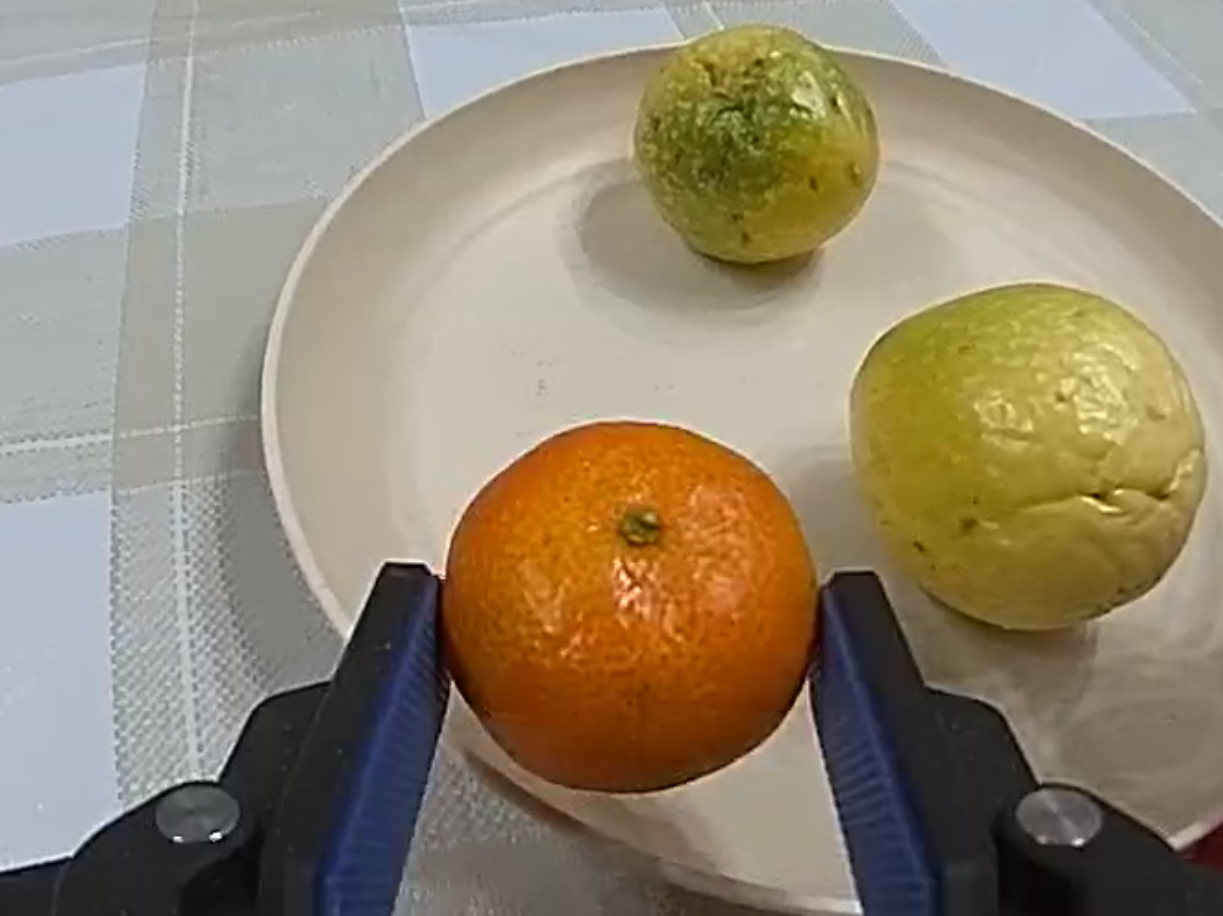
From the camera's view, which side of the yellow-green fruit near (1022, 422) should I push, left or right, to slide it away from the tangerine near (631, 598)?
left

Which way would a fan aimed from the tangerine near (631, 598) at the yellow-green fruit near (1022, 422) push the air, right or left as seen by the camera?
right

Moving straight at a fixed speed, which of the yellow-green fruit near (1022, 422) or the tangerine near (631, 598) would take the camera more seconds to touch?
the yellow-green fruit

